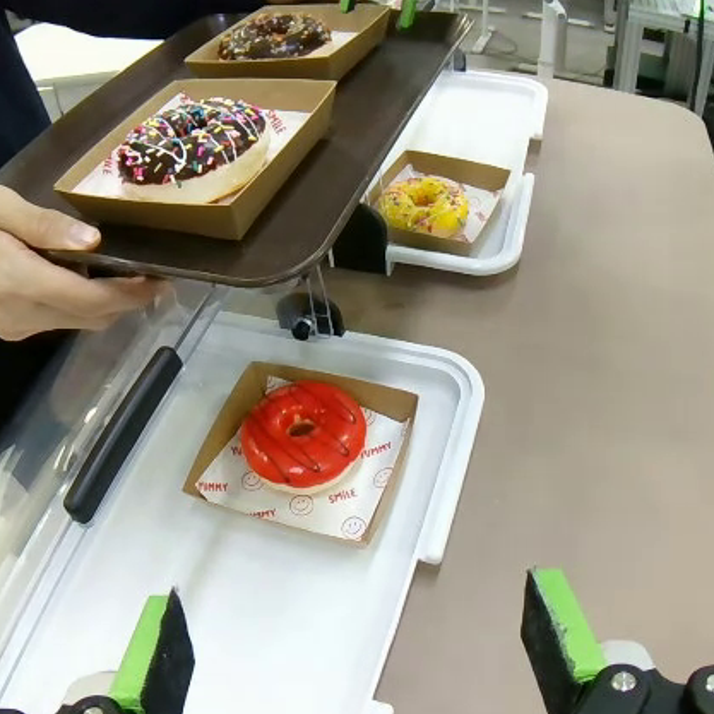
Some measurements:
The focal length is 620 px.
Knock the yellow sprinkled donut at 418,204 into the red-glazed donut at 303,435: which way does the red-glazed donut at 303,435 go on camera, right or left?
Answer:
Left
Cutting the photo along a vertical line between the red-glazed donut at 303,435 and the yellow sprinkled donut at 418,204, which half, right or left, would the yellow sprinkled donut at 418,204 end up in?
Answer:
Right
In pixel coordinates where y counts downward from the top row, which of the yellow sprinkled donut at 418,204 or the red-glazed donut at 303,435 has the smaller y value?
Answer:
The yellow sprinkled donut
